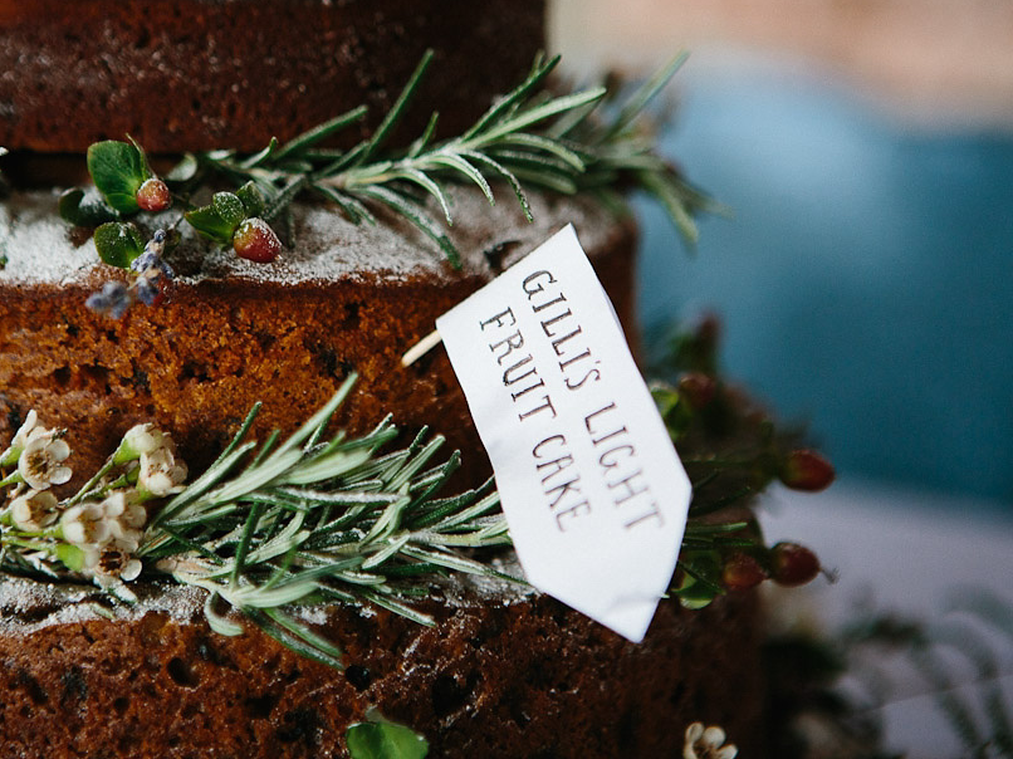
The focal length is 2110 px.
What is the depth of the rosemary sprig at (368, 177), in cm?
38.2
